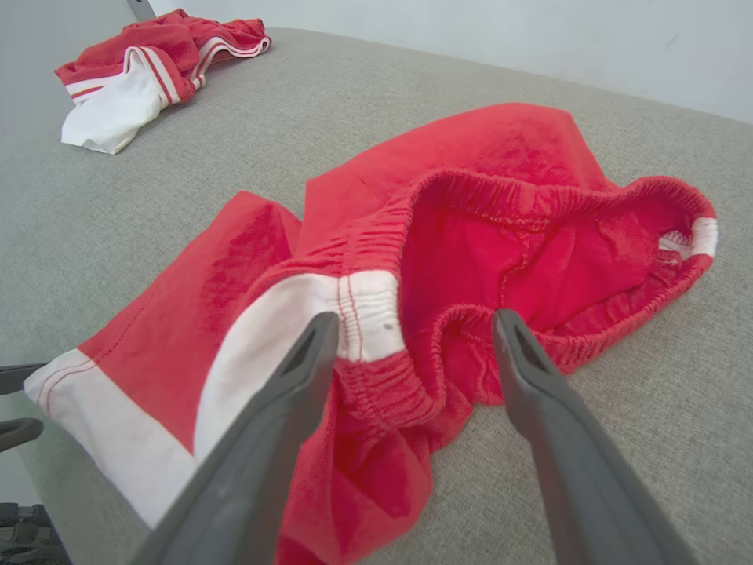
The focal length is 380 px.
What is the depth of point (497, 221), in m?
0.16
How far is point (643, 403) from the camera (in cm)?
15.5
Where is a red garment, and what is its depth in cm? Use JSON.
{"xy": [179, 41], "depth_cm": 36.2}
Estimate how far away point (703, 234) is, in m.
0.16
